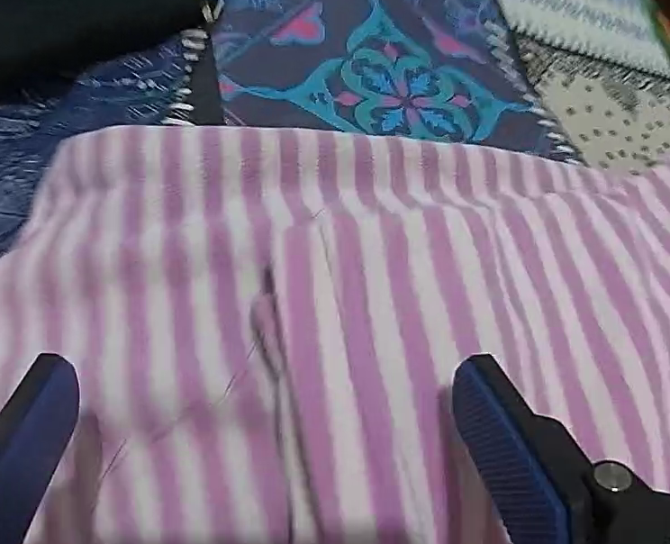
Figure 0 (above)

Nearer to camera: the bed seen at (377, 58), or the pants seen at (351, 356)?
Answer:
The pants.
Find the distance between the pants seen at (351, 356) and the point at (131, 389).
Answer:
Just about 2.3 inches.
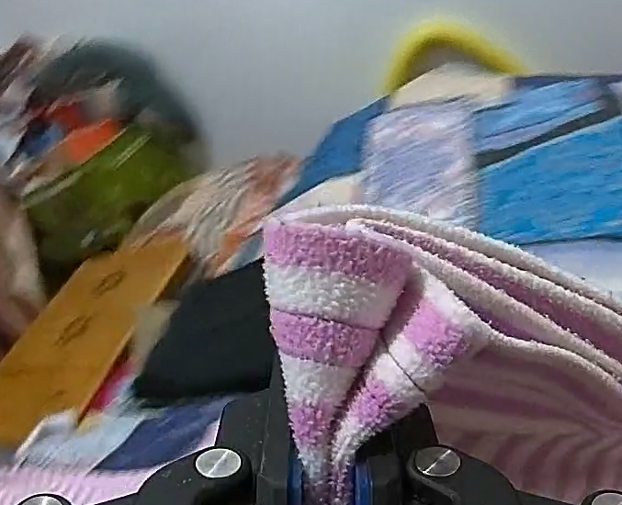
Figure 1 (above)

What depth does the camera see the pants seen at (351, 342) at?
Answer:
The pants seen at (351, 342) sits about 3.4 inches away.
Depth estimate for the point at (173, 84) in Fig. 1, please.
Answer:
Depth: 73.7 inches.
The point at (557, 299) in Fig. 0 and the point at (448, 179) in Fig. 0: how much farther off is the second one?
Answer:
The point at (448, 179) in Fig. 0 is 1.1 inches farther back.
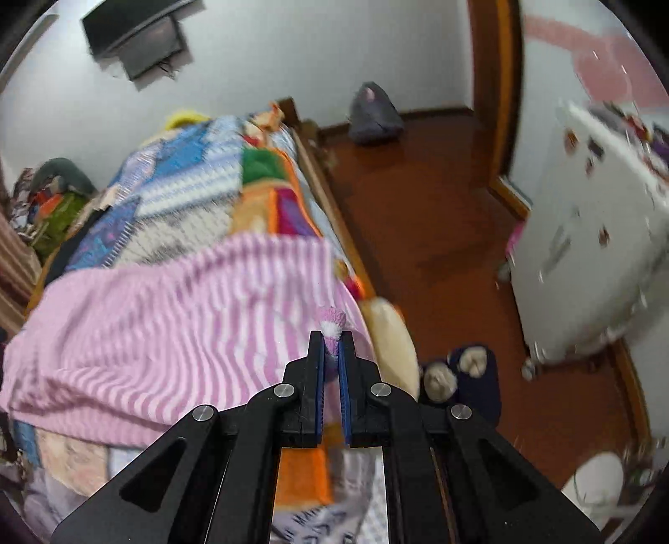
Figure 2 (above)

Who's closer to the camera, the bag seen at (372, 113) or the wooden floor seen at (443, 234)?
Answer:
The wooden floor is closest.
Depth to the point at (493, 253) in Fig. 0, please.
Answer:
Roughly 6.6 inches from the viewpoint.
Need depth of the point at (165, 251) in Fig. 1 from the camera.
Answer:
43.4 inches, roughly.
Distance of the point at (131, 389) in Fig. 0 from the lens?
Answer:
It's roughly 5.4 inches from the lens.
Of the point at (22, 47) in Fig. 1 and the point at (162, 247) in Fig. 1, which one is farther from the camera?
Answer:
My answer is the point at (22, 47) in Fig. 1.
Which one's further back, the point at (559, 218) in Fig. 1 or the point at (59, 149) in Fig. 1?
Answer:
It's the point at (59, 149) in Fig. 1.
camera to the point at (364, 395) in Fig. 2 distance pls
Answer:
I'd estimate 3.1 inches.
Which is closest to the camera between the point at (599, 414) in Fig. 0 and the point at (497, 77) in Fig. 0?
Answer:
the point at (599, 414) in Fig. 0
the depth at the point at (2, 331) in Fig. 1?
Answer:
Its depth is about 67.7 inches.
